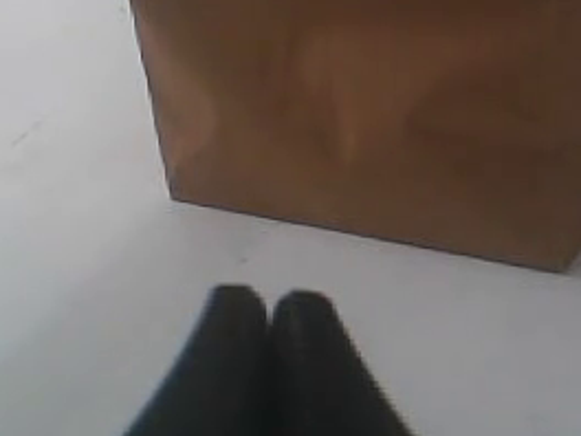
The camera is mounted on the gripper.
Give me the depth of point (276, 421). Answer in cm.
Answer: 9.7 cm from the camera.
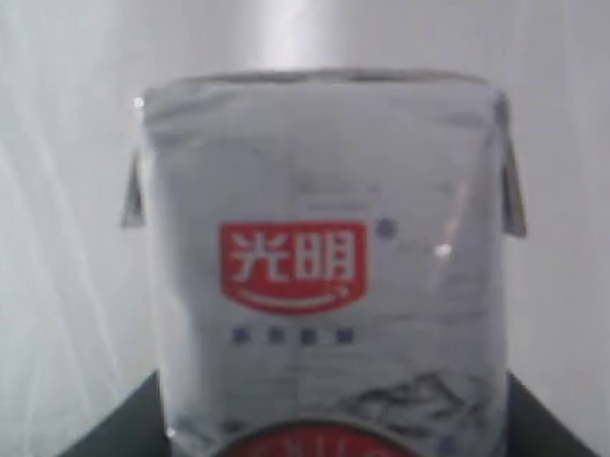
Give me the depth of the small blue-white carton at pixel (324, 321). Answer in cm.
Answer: 7.6 cm from the camera.
